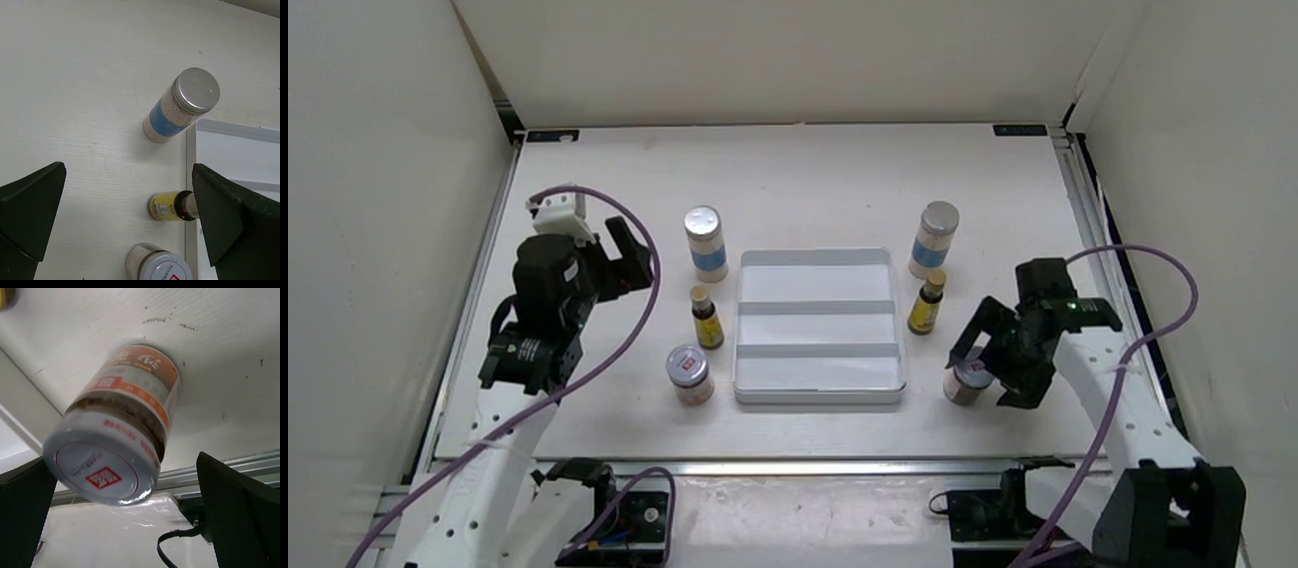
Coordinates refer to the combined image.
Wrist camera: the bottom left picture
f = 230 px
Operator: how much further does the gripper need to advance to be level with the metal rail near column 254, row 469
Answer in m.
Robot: about 0.030 m
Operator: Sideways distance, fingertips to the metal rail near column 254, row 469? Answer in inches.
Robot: 4.7 in to the right
